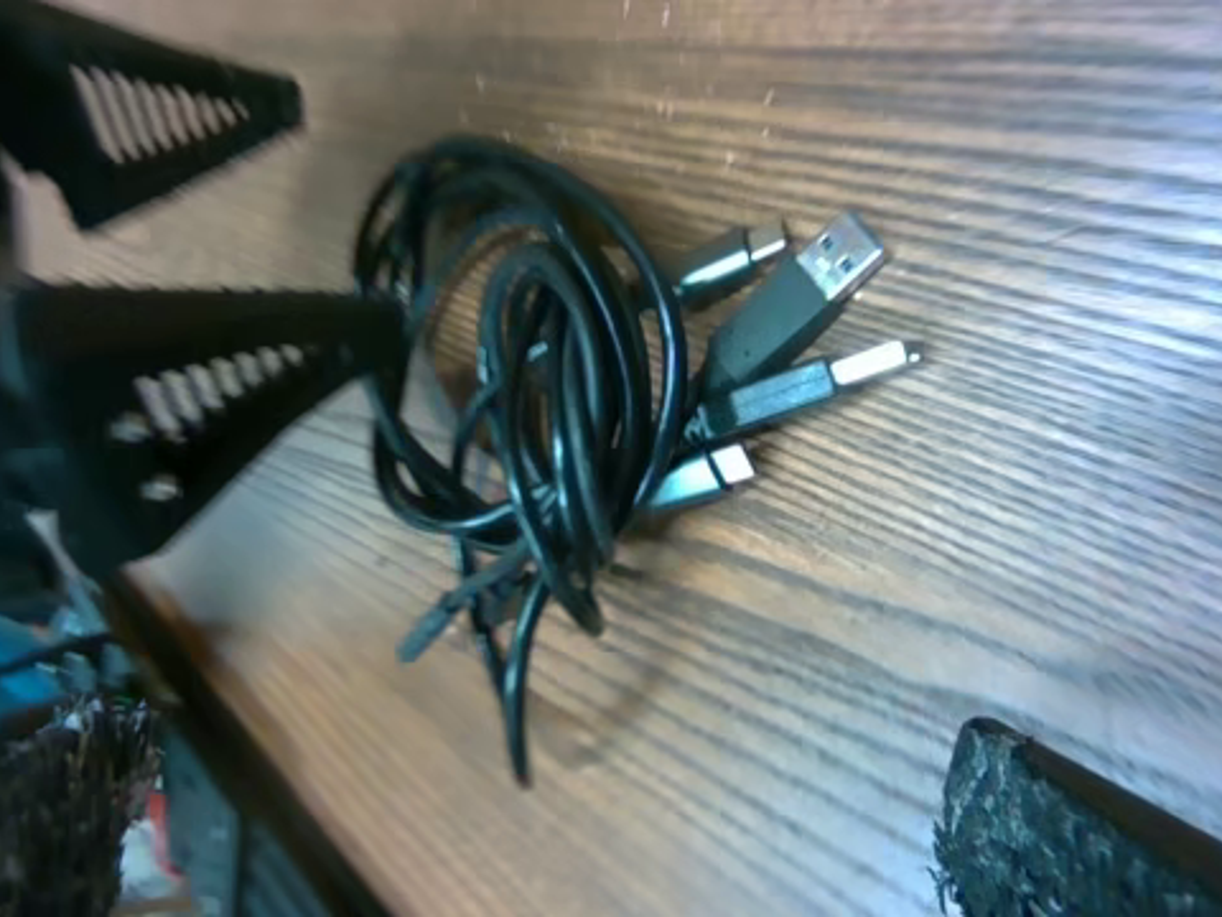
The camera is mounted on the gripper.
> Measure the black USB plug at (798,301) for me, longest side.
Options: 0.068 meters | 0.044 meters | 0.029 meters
0.044 meters
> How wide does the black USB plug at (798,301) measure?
0.015 meters.
